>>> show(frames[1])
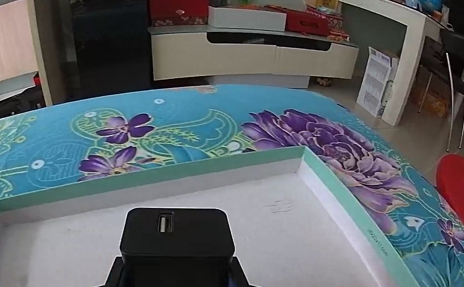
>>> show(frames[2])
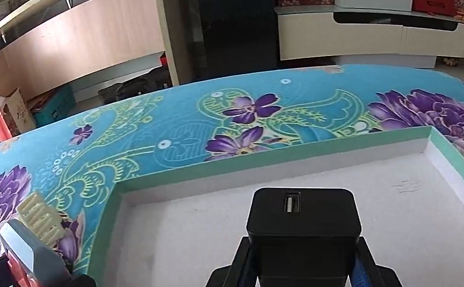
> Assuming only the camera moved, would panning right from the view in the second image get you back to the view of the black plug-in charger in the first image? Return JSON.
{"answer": "yes"}
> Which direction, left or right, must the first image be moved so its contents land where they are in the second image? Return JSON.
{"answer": "right"}
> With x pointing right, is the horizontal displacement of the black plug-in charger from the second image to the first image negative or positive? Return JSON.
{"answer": "negative"}
